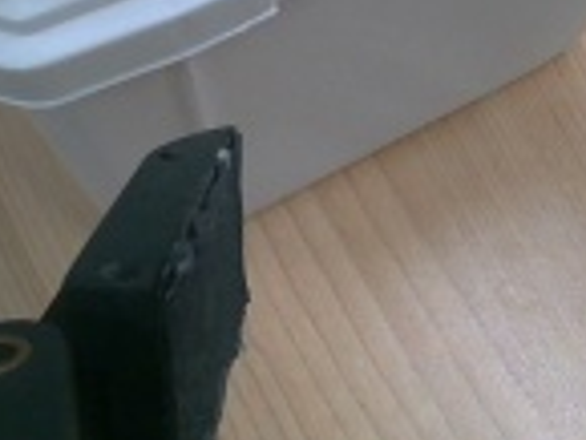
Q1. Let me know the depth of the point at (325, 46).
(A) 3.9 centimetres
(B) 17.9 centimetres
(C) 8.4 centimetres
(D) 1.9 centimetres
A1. B

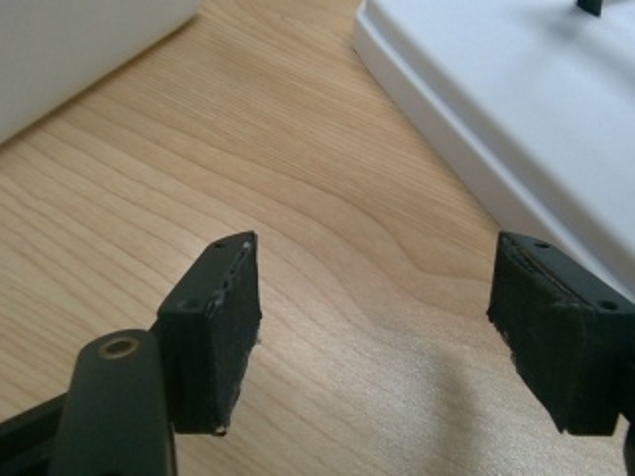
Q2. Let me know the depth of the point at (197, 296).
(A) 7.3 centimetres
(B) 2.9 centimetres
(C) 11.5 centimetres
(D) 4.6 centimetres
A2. A

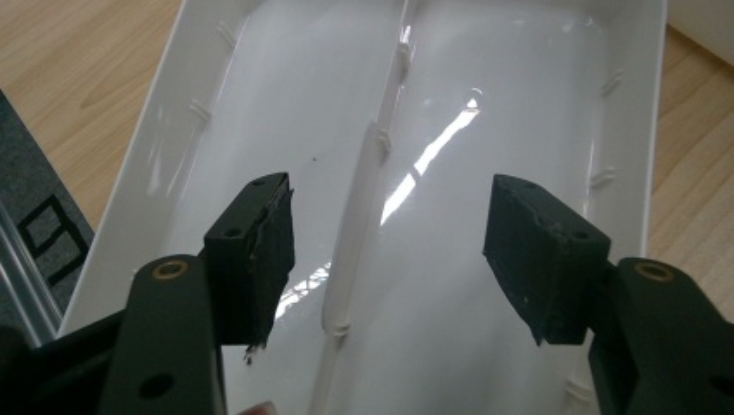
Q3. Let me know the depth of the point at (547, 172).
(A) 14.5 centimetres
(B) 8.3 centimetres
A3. A

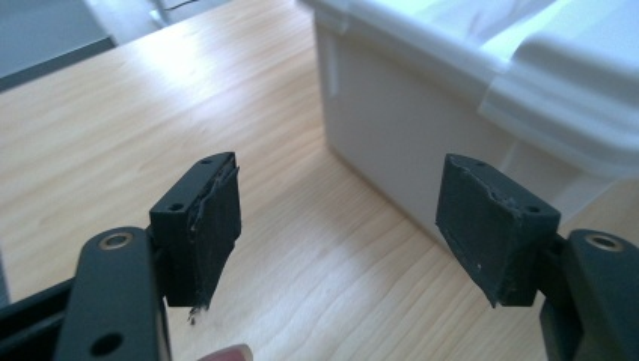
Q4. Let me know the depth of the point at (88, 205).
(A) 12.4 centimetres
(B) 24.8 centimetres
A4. B

